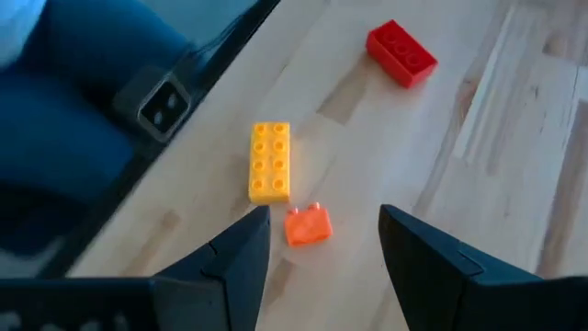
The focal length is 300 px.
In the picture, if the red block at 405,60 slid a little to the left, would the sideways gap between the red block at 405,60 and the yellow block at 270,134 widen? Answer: No.
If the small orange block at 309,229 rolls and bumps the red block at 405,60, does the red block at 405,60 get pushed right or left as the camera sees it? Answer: Right.
